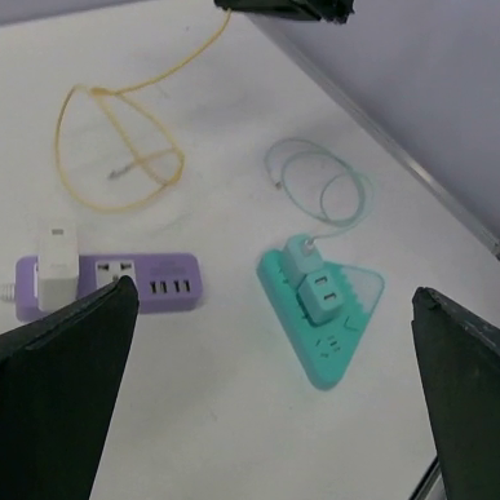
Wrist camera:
How much is the width of the plug at (319, 293) (centimetres)? Tell me briefly.
The plug at (319, 293): about 4.0 cm.
Which is nearer to the camera, would you say: the purple power strip or the white adapter at (58, 270)? Tell me briefly.
the white adapter
